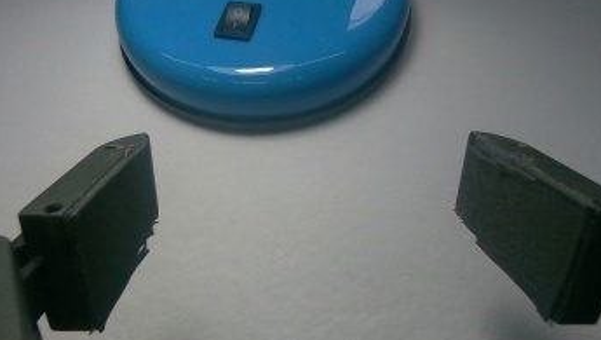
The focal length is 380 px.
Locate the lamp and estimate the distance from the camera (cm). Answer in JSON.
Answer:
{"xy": [263, 27], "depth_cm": 15.5}

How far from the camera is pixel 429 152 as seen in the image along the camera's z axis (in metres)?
0.154

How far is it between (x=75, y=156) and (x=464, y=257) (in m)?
0.156

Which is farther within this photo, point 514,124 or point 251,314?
point 514,124

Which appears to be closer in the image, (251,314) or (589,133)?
(251,314)

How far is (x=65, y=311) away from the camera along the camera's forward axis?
2.60 inches

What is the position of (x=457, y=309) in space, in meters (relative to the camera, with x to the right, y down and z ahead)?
(0.050, 0.045, 0.126)

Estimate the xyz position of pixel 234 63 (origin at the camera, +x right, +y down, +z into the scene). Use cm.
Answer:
(-2.6, -4.2, 14.7)

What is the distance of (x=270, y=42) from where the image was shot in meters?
0.151

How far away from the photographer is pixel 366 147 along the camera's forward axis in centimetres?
15.5

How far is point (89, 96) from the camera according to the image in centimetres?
16.8

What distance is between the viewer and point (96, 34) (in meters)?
0.187

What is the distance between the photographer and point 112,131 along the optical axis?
6.25 inches

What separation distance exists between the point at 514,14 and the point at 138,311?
0.214 meters

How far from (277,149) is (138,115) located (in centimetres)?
6.5

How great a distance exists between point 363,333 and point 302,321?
0.064 ft

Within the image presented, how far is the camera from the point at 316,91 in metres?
0.151

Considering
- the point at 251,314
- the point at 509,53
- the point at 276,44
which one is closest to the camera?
the point at 251,314
